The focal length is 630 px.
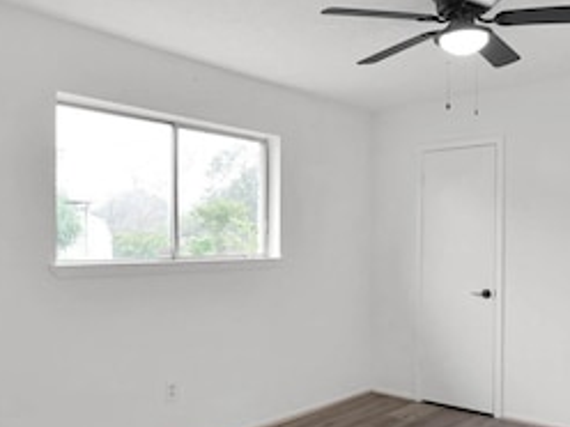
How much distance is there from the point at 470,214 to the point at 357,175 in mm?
998

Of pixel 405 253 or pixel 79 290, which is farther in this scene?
pixel 405 253

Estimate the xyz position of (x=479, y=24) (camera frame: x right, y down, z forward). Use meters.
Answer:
(0.80, -0.77, 2.61)

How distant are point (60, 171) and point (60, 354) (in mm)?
961

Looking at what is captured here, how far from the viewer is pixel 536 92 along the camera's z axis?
444 centimetres

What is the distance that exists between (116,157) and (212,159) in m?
0.73

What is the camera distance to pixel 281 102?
4585 millimetres

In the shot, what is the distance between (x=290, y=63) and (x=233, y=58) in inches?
14.3

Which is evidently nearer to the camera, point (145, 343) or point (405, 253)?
point (145, 343)

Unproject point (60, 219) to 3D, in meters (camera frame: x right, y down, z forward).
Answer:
(-1.18, 0.04, 3.34)

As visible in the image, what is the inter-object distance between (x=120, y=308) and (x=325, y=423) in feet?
5.93

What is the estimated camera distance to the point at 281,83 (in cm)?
452

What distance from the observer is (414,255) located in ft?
16.8

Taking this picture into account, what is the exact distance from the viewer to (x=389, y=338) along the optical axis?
208 inches

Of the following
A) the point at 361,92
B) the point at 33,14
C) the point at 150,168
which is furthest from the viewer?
the point at 361,92

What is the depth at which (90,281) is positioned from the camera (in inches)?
133

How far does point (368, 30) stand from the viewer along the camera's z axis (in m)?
3.40

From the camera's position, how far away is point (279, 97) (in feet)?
15.0

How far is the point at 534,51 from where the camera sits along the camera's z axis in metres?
3.75

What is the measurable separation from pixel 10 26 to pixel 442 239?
3.34 meters

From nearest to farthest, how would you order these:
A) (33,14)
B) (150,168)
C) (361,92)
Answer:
(33,14) → (150,168) → (361,92)

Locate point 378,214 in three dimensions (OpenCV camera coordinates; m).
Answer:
(0.80, 0.02, 5.40)

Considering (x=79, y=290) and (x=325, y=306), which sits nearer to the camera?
(x=79, y=290)
